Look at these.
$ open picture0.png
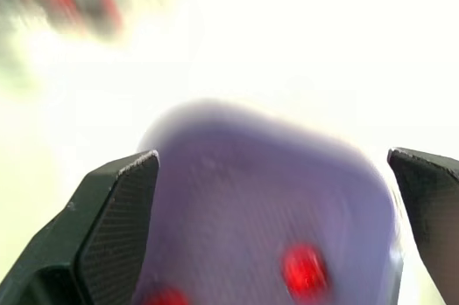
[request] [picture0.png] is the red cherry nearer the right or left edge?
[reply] Right
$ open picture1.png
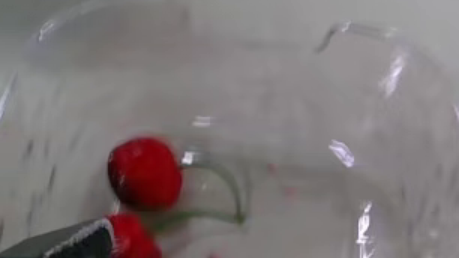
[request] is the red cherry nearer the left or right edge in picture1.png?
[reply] Left
